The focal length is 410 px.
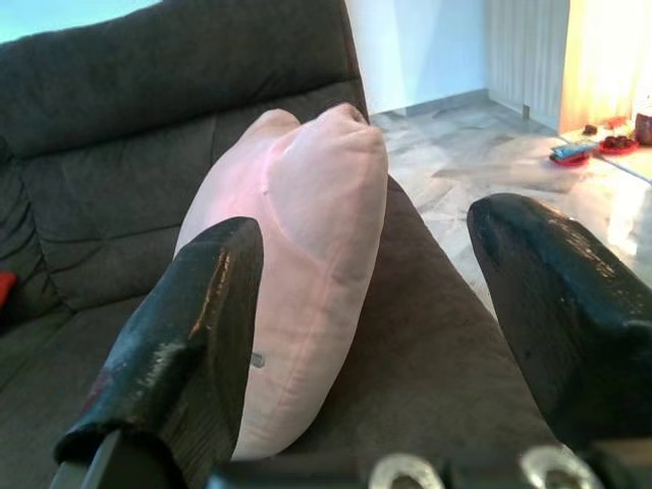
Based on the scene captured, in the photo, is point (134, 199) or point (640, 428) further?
point (134, 199)

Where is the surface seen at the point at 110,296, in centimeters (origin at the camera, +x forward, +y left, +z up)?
(83.9, 44.2, -12.2)

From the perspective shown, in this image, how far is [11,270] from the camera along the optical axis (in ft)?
2.774

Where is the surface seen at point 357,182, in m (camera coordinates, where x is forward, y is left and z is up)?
(0.292, -0.023, 0.039)

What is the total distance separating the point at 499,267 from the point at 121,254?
864 mm

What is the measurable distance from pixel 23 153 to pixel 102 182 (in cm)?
17.9

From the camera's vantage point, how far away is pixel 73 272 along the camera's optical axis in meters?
0.846

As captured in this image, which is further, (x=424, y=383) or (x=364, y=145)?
(x=424, y=383)

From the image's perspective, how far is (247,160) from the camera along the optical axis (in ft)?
1.318

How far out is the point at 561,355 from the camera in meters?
0.065

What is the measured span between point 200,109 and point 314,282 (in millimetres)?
604

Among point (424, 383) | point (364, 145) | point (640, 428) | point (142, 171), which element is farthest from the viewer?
point (142, 171)

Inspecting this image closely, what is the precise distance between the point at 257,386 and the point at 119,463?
0.900 ft

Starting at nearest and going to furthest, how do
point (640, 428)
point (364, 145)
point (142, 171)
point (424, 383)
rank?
point (640, 428)
point (364, 145)
point (424, 383)
point (142, 171)

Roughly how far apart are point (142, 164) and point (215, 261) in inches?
32.37

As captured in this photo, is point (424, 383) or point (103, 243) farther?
point (103, 243)

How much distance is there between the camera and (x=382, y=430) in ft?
1.156

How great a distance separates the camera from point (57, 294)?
862 mm

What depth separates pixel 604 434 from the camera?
0.062 meters

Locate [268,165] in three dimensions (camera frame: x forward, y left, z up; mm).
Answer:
(353, 49, 62)

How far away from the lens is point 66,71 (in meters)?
0.756

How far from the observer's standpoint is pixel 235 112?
79.0 cm

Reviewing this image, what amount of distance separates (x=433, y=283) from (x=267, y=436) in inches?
10.25
